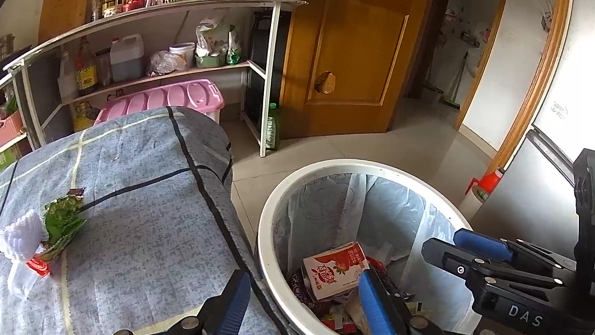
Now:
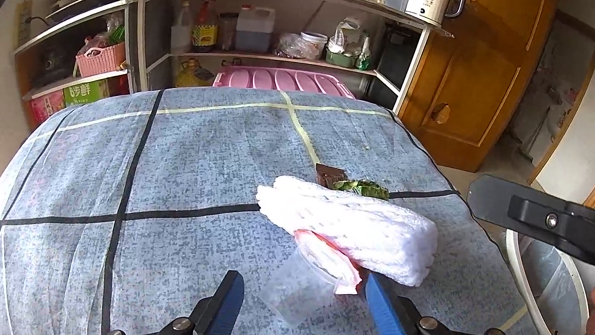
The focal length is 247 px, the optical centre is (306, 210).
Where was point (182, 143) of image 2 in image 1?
[16, 201]
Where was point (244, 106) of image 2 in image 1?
[53, 157]
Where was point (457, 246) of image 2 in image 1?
[146, 228]
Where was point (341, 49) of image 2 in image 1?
[207, 51]
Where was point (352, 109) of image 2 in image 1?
[128, 124]
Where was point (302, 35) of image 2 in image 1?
[170, 49]
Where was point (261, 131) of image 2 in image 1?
[54, 175]
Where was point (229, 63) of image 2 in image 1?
[114, 95]
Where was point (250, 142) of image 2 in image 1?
[45, 186]
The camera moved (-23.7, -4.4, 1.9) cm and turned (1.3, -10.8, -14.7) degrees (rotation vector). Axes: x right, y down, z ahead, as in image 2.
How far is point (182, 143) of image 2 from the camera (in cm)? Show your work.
Same point in image 1: (16, 201)
Lens distortion: too large to triangulate
Depth by eye ≈ 20.5 cm
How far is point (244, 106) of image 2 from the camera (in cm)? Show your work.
Same point in image 1: (53, 157)
Lens distortion: too large to triangulate
Depth by eye ≈ 26.7 cm
